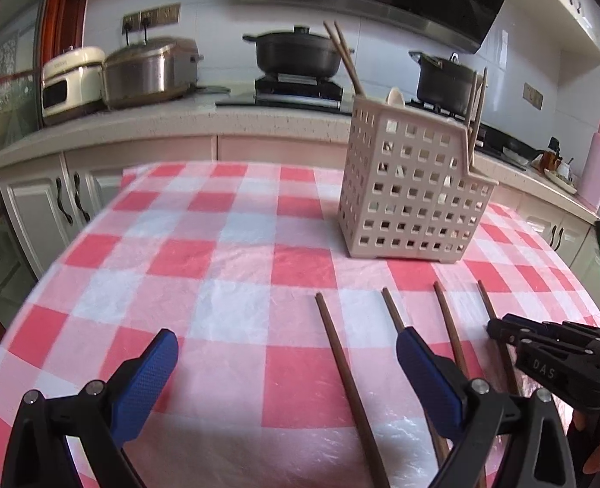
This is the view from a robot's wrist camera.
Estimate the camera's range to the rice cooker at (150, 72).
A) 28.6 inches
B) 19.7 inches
B
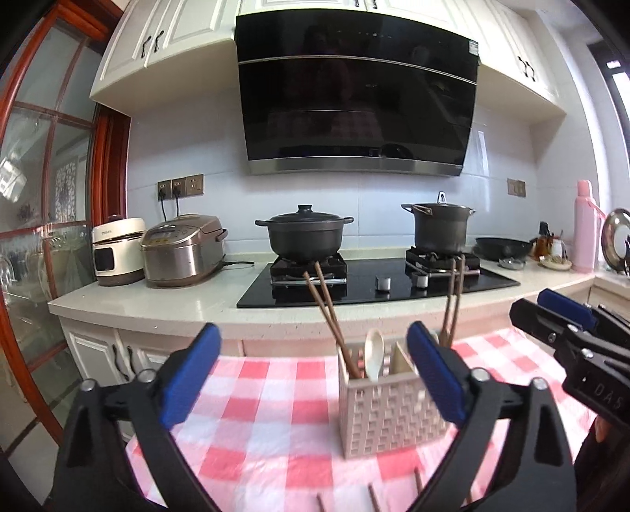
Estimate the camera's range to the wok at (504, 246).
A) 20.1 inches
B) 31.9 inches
B
